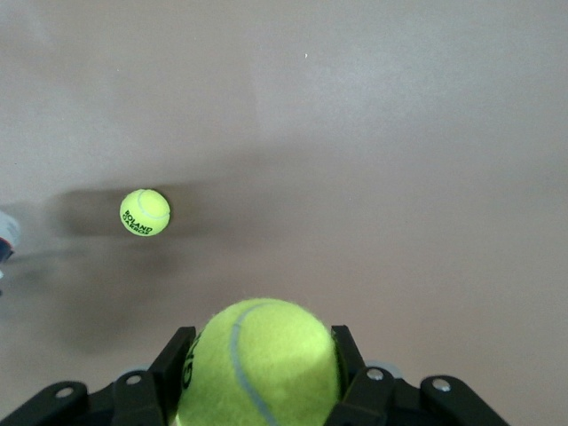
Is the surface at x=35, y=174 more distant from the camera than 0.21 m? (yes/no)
yes

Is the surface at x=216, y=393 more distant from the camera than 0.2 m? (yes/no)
no

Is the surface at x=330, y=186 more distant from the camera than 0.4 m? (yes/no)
yes

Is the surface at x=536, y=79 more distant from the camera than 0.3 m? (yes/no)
yes

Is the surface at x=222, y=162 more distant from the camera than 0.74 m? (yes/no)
no

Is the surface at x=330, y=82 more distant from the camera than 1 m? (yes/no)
no

